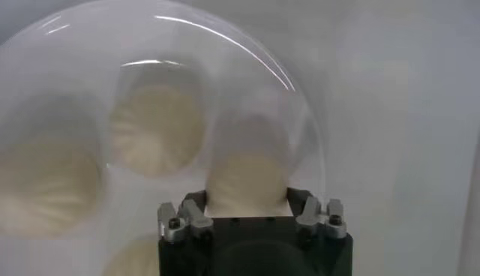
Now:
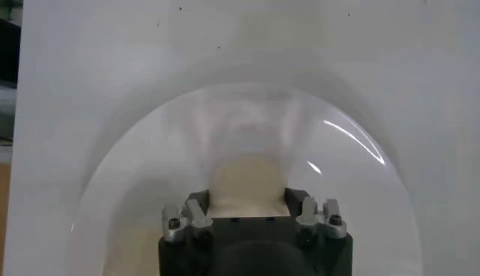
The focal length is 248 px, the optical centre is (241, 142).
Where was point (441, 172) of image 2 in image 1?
[369, 135]
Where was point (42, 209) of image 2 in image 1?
out of view
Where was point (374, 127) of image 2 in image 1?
[314, 78]
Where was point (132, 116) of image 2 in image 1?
[42, 16]
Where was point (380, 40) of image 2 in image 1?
out of view
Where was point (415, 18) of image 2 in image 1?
out of view
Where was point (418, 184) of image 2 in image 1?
[344, 143]
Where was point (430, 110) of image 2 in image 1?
[373, 72]
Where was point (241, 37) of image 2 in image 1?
out of view
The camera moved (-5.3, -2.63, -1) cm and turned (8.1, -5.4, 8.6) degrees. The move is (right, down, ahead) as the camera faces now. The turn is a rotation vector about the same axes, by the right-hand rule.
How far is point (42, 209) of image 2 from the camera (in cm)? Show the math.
In image 1: out of view, so can't triangulate
Depth ≈ 23.6 cm
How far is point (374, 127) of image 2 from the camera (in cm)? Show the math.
In image 1: (314, 78)
Lens distortion: small
Corrected for the turn = (314, 78) rotated by (-8.1, 5.4, -8.6) degrees = (330, 101)
Disparity in x = 330 − 374 = -44 px
Pixels from centre = 330 − 241 = 89 px
Depth = (focal length × move right − pixels from centre × move ahead) / disparity = (248 × (-5.3) − 89 × (-1)) / (-44) = (-1314.4 − (-89)) / (-44) = -1225.4 / (-44) = 27.9 cm
